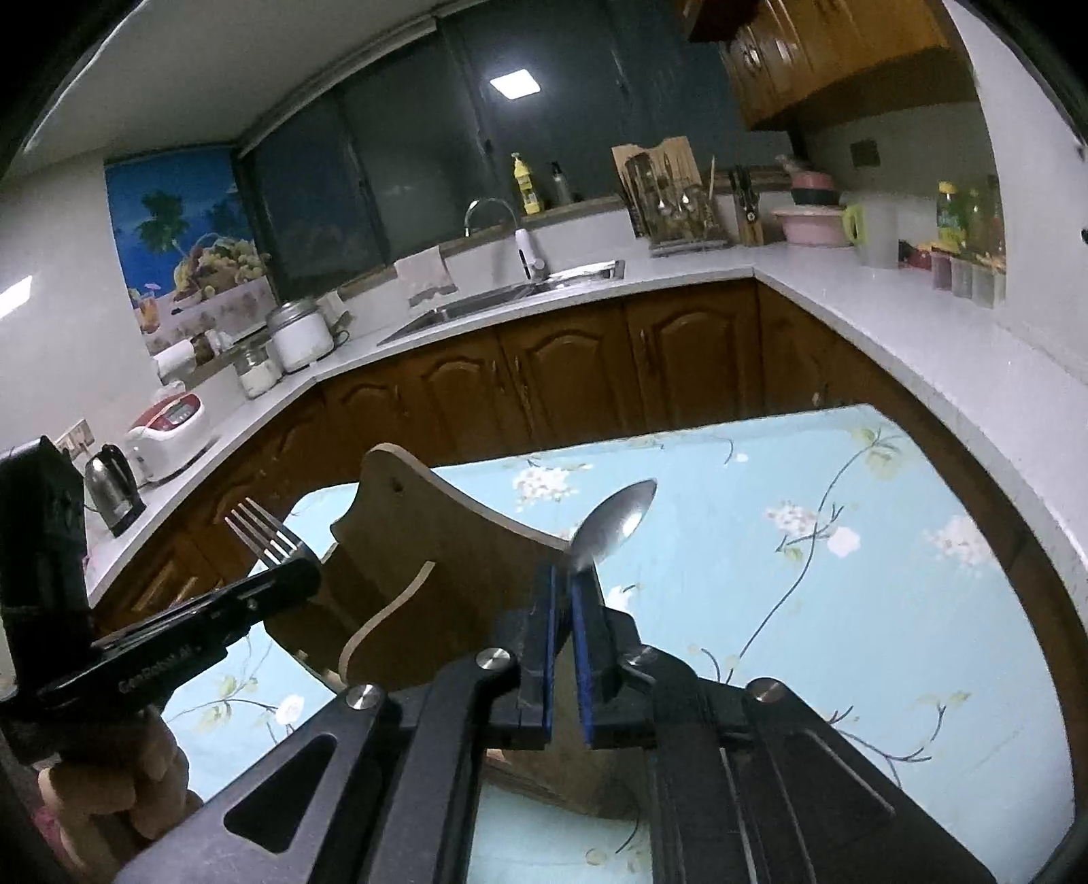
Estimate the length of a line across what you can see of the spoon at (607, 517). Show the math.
True span ≈ 1.3 cm
Edges: (596, 506), (627, 538)
Apparent span = √((627 - 596)² + (538 - 506)²) = 45 px
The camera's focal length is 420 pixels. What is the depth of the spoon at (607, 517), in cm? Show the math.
Distance = focal length × true span / apparent span = 420 × 1.3 / 45 = 12.1 cm
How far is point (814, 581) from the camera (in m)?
0.237
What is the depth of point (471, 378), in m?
1.210
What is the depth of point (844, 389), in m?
0.527
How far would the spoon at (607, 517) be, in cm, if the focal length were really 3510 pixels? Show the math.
Distance = focal length × true span / apparent span = 3510 × 1.3 / 45 = 101.4 cm
